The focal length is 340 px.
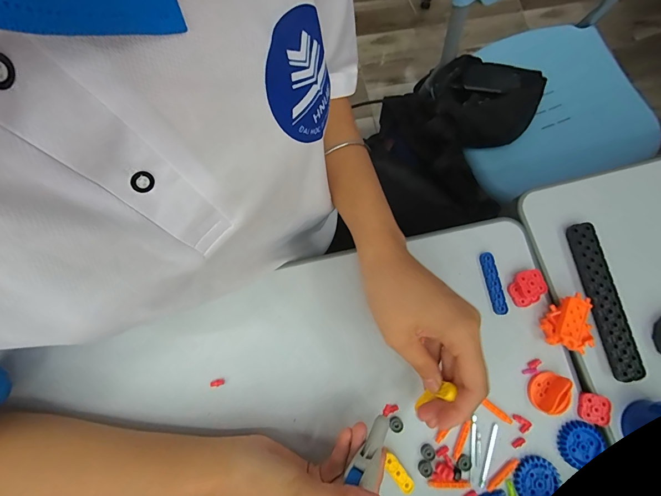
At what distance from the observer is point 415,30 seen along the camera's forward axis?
1.171m

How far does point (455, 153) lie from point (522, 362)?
0.479 m

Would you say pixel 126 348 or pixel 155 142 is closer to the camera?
pixel 155 142

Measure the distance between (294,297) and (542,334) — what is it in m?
0.244

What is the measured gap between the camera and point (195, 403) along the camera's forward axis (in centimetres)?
30.9

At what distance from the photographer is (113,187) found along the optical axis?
161mm

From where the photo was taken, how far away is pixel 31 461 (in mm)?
251

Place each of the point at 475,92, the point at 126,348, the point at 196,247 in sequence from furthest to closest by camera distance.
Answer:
the point at 475,92, the point at 126,348, the point at 196,247

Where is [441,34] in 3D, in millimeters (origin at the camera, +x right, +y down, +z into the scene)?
(370, -715, 1126)

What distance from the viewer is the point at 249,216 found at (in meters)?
0.224

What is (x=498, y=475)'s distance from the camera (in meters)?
0.302

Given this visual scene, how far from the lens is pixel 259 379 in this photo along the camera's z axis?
1.035 feet

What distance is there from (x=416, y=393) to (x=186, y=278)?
22.9 centimetres

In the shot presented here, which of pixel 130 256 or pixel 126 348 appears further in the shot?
pixel 126 348

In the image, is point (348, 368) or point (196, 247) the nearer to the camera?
point (196, 247)

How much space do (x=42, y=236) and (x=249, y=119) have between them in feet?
0.355

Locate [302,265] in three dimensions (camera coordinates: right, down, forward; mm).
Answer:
(-28, 18, 339)

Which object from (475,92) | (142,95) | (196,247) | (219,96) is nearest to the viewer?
(142,95)

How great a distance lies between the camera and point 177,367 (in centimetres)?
31.0

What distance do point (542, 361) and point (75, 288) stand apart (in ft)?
1.232

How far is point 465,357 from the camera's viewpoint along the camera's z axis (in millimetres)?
237

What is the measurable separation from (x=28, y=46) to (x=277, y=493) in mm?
276

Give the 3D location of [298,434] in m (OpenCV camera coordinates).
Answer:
(-0.030, 0.171, 0.309)
